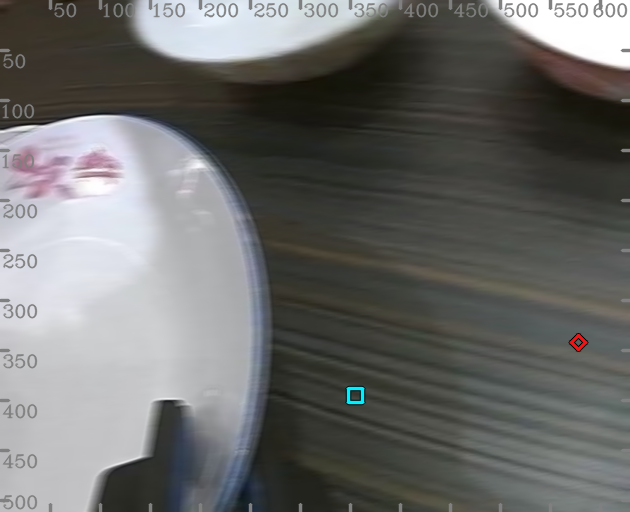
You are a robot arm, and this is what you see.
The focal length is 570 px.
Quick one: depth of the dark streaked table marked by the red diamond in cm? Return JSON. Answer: {"result_cm": 18.1}
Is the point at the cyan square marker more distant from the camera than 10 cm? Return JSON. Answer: {"result": true}
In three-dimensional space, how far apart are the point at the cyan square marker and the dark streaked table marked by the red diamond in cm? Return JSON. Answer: {"result_cm": 8.1}
